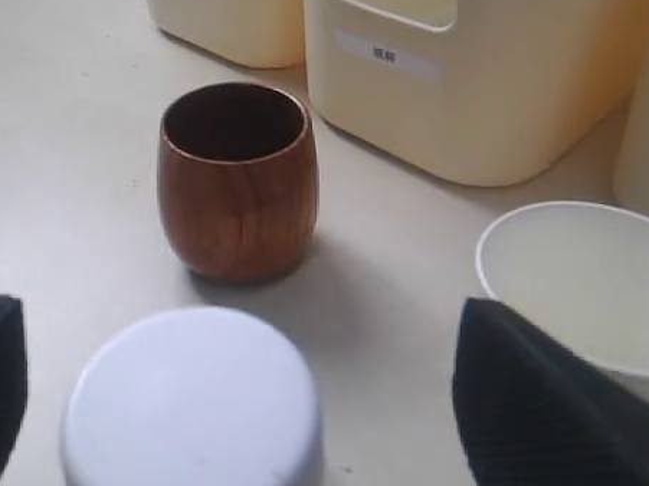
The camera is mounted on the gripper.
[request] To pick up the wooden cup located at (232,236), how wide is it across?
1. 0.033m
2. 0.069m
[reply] 2. 0.069m
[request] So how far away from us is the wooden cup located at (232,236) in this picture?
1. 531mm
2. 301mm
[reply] 2. 301mm
